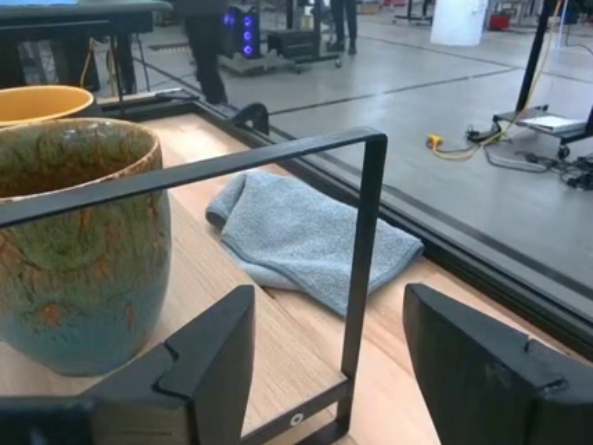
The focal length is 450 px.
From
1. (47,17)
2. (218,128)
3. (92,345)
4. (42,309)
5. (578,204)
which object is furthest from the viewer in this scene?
(578,204)

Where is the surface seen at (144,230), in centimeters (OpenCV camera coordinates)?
(-6.8, 0.4, 20.1)

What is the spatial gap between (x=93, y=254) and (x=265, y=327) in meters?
0.12

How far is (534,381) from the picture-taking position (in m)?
0.06

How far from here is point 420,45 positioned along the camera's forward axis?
5.44 metres

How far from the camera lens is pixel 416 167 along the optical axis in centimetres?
290.1

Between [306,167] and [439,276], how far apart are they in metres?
0.22

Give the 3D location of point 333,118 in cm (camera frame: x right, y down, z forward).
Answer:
(29.1, -83.2, 360.7)

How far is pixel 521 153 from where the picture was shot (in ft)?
10.18

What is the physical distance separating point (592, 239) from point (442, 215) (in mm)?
704

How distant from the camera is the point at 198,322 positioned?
0.08 metres

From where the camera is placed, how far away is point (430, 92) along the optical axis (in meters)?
4.32

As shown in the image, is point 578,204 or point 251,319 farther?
point 578,204

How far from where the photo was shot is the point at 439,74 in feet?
15.53

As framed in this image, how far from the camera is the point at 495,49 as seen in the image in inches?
210.63

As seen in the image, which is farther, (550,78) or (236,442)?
(550,78)

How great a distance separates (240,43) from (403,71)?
1.74 metres

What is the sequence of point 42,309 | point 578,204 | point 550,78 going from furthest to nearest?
1. point 550,78
2. point 578,204
3. point 42,309

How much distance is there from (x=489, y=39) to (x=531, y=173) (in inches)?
141.14

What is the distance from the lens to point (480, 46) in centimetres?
542.7

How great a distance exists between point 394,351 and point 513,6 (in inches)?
262.63

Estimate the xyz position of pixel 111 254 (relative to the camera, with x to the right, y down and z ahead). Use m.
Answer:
(-0.078, 0.013, 0.188)
